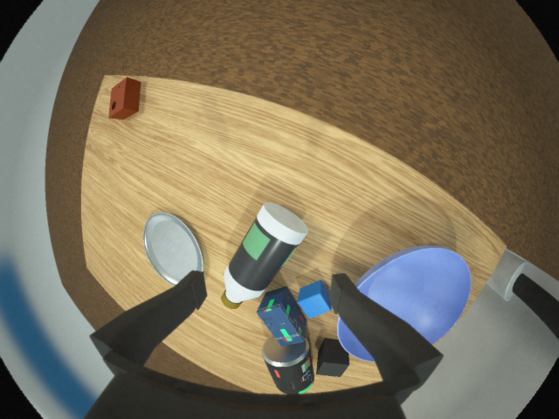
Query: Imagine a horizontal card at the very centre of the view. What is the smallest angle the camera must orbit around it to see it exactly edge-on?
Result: 73°
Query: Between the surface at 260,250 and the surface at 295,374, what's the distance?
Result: 20.6 centimetres
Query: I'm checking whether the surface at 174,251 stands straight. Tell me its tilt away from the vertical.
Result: 90°
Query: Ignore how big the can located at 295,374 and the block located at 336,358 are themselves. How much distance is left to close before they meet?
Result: 0.7 centimetres
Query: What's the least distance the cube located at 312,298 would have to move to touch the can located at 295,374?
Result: 5.7 centimetres
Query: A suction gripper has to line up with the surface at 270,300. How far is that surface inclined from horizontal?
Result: 90°
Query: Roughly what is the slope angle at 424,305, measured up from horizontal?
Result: 39°
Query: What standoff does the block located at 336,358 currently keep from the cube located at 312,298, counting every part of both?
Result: 8.1 centimetres
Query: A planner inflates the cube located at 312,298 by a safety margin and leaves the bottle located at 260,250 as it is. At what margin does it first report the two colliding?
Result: 4.2 centimetres
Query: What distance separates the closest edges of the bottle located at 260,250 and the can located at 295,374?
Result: 8.0 centimetres
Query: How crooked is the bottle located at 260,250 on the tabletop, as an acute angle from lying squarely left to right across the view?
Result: 58°
